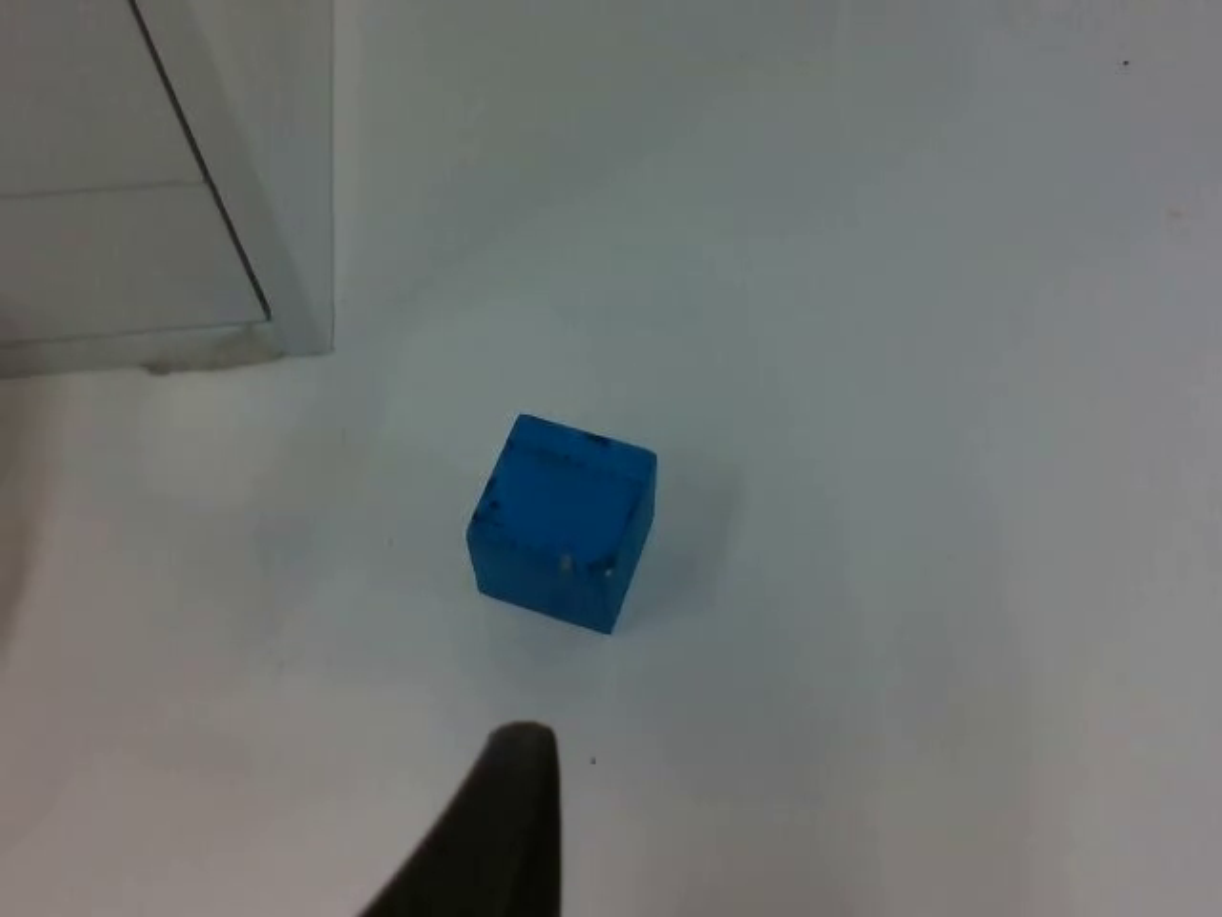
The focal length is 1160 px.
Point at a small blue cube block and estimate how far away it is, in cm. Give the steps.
Pixel: (562, 520)
Edge pixels: (532, 608), (589, 434)
Size in the image = √((589 − 532)² + (608 − 434)²) = 183 px
True size ≈ 6.4 cm
Distance from the camera = focal length × true size / size in the image = 1160 × 6.4 / 183 = 40.6 cm
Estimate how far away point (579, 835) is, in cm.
37.4
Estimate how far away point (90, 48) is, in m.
0.331
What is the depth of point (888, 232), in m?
0.500
